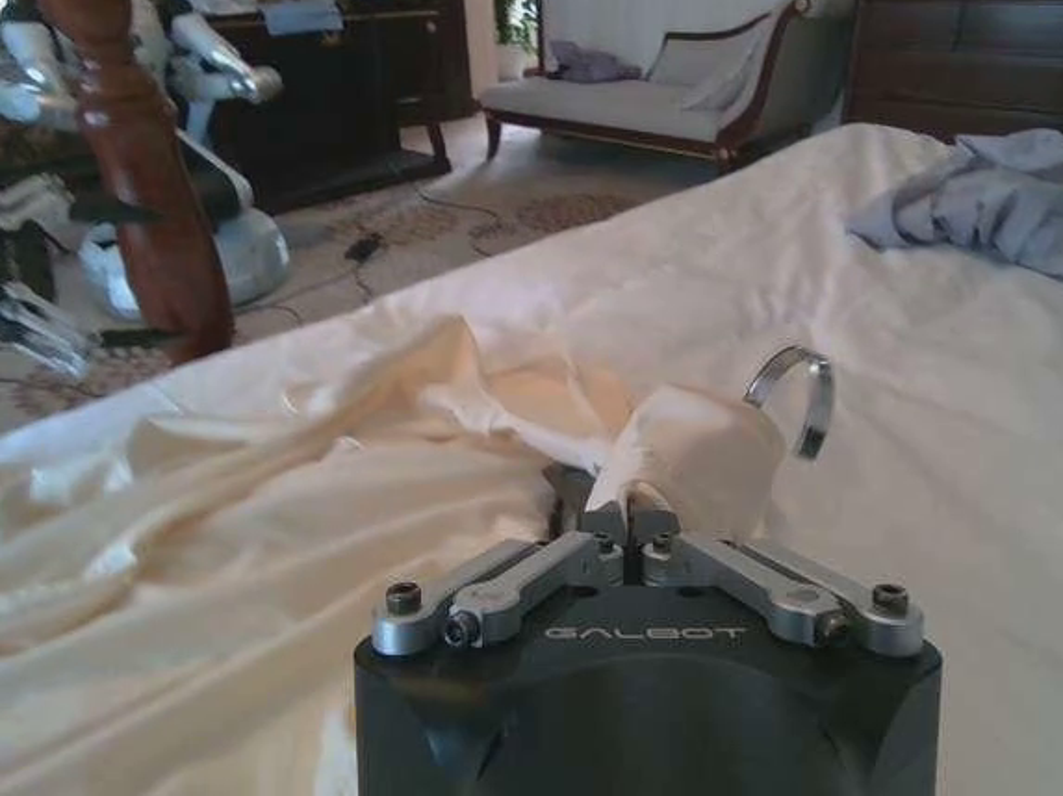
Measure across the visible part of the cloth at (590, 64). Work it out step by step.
True size ≈ 46.5 cm
Opposite edges: (555, 59), (641, 73)
Apparent size = sqrt((641 - 555)^2 + (73 - 59)^2) = 87 px
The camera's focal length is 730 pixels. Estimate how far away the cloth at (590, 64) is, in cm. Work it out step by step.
Depth = focal length * true size / apparent size = 730 * 46.5 / 87 = 390.2 cm
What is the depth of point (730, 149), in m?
2.968
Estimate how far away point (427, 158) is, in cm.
364.2
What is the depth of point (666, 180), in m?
3.468
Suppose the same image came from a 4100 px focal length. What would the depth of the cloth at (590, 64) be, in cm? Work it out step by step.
Depth = focal length * true size / apparent size = 4100 * 46.5 / 87 = 2191.4 cm
